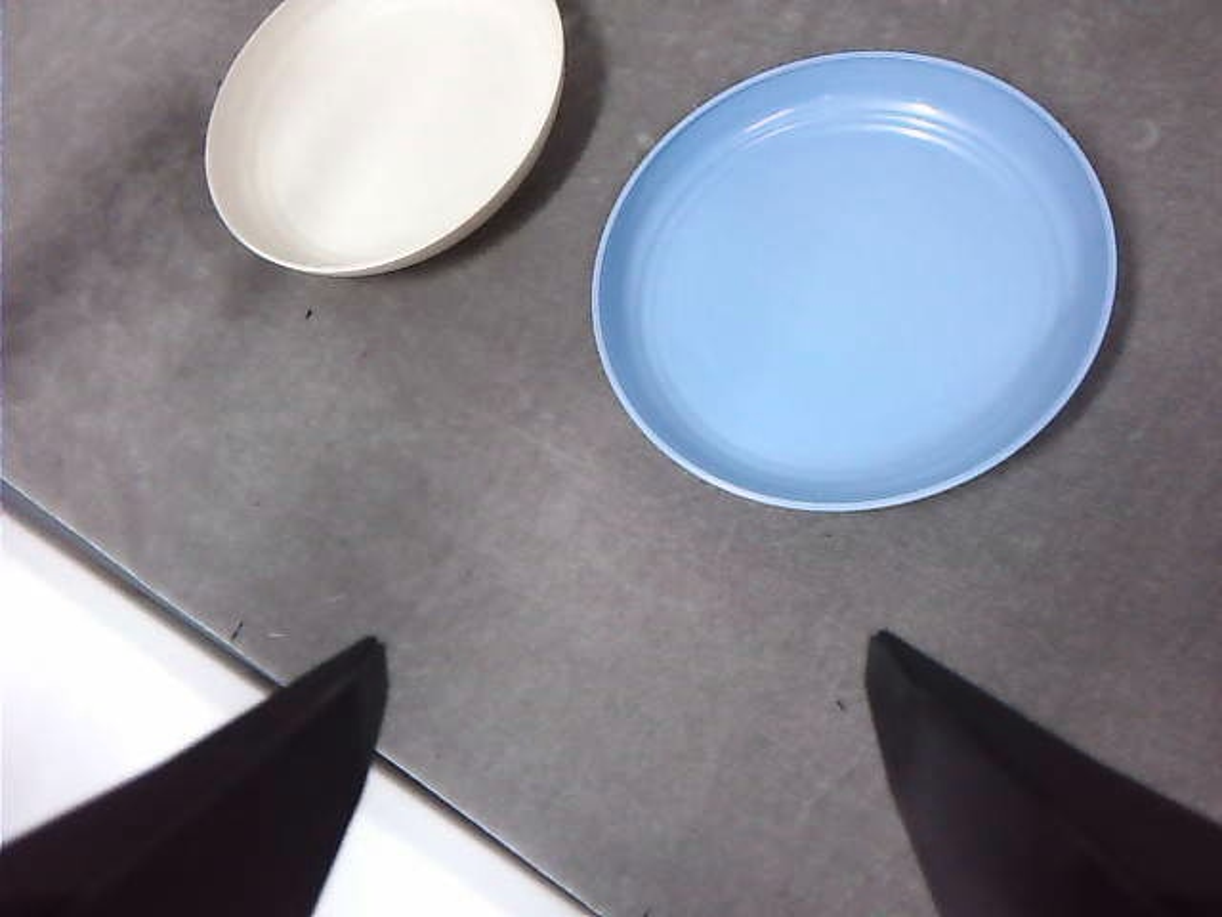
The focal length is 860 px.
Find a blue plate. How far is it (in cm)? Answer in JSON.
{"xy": [858, 277], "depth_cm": 36.2}
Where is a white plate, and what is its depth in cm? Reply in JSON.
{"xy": [386, 128], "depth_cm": 45.3}
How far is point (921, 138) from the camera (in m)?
0.371
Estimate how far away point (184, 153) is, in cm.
50.0
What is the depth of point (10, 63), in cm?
56.9
